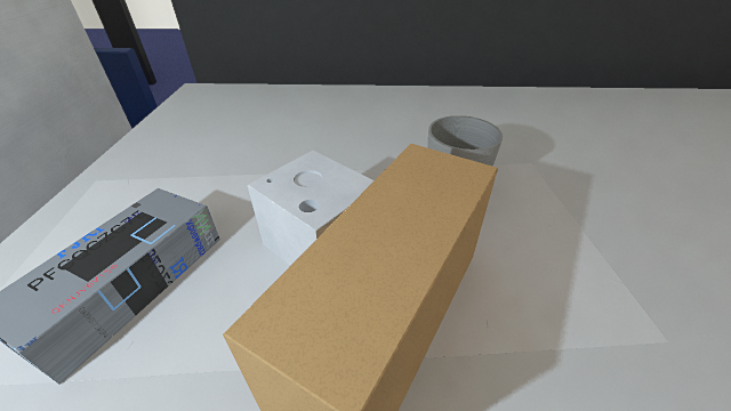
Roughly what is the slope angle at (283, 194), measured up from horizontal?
0°
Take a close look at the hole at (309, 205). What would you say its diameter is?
0.7 in
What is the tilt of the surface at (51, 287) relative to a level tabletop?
0°
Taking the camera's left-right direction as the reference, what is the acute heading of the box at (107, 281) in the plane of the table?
64°
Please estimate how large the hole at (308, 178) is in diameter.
1.1 in
